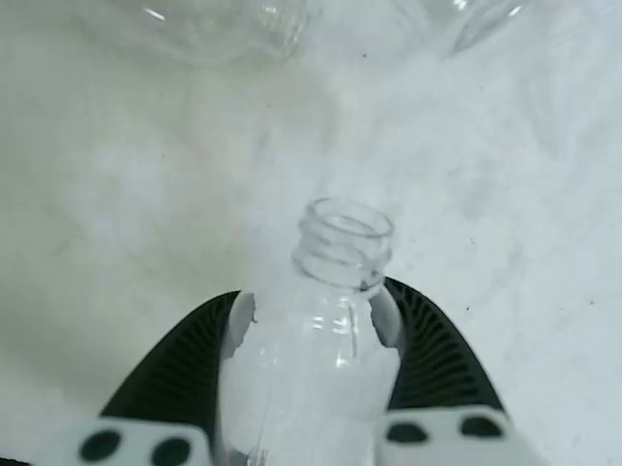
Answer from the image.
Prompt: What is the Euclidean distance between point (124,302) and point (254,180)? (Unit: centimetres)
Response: about 8.5 centimetres

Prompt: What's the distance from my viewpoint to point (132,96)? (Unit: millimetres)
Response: about 154 millimetres

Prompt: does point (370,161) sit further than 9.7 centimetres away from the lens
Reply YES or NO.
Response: YES

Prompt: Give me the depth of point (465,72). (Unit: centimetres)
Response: about 14.5 centimetres

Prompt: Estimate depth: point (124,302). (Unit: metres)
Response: about 0.195 metres

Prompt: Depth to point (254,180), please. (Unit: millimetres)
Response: about 166 millimetres

